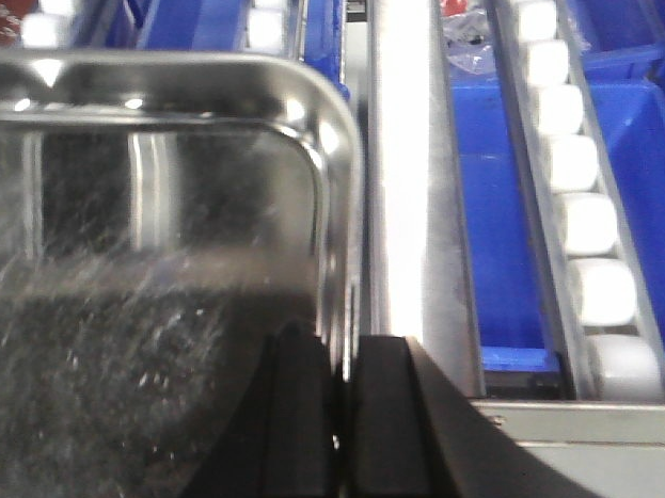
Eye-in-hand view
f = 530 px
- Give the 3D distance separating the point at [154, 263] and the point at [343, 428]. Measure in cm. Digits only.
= 11.7
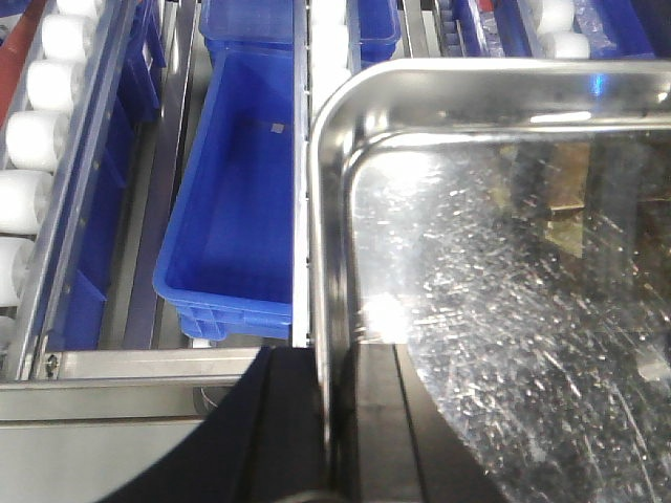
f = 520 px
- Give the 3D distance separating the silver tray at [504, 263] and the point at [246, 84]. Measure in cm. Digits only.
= 80.4
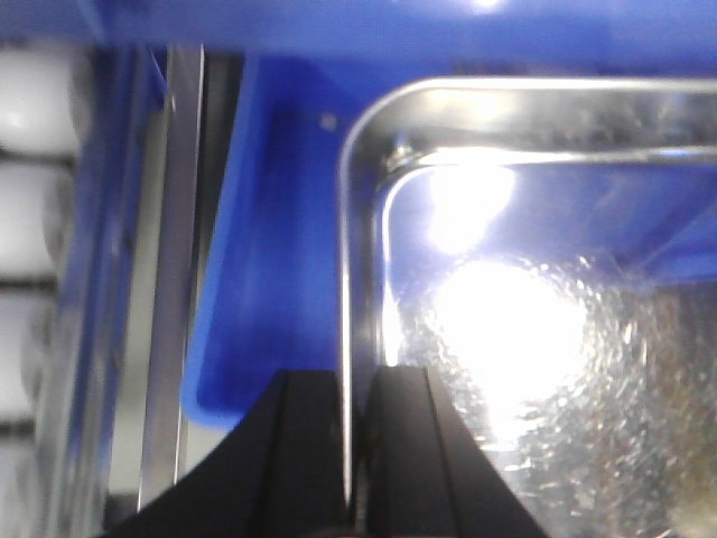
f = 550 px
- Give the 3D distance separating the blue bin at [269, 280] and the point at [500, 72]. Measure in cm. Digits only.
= 54.3
